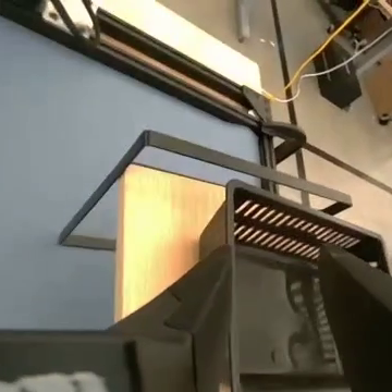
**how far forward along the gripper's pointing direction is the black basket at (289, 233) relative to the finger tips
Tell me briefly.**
13.2 centimeters forward.

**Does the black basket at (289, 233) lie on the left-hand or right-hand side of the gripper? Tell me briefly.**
Should be right.

